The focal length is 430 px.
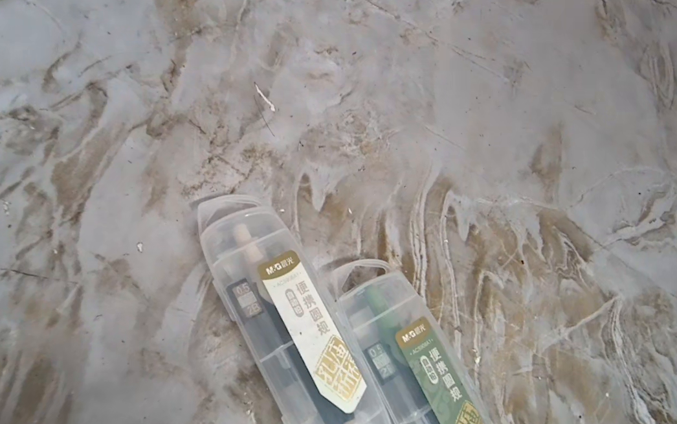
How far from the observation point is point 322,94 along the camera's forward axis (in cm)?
27.6

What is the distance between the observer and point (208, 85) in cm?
24.4

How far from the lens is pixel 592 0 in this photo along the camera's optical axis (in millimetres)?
444

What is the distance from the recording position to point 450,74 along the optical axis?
1.089ft

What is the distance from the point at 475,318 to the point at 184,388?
0.17m

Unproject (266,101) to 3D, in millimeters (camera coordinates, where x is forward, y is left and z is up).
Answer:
(257, 43, 57)

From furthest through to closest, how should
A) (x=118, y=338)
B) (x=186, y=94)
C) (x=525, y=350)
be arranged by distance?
1. (x=525, y=350)
2. (x=186, y=94)
3. (x=118, y=338)

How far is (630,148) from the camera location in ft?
1.27

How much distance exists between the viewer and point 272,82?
264 mm

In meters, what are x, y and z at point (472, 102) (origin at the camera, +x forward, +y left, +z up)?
(0.331, -0.085, 0.065)

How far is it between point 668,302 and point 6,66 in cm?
42.3

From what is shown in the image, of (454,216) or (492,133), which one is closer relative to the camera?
(454,216)

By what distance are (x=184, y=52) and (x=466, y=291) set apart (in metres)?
0.20

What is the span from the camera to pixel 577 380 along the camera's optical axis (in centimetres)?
27.5

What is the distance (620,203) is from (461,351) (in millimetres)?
184

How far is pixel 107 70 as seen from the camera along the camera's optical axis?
0.722 ft

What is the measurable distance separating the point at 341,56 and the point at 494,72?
0.12 meters

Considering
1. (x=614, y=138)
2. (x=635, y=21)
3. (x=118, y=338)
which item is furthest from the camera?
(x=635, y=21)

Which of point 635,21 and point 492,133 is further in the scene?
point 635,21

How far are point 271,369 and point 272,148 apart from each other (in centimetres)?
11.4

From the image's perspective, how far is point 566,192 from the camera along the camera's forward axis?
336 millimetres

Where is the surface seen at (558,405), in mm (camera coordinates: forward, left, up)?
(262, -122, -105)

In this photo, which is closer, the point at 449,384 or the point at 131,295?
the point at 131,295
